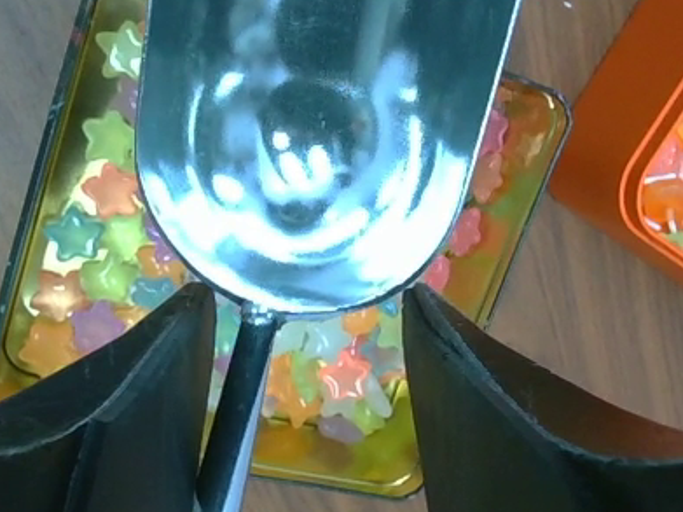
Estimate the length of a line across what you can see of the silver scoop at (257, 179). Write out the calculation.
True span ≈ 5.4 cm
Endpoints: (139, 159), (456, 214)
Apparent span = √((456 - 139)² + (214 - 159)²) = 322 px
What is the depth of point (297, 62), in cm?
10.8
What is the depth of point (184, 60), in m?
0.111
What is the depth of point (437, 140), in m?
0.111
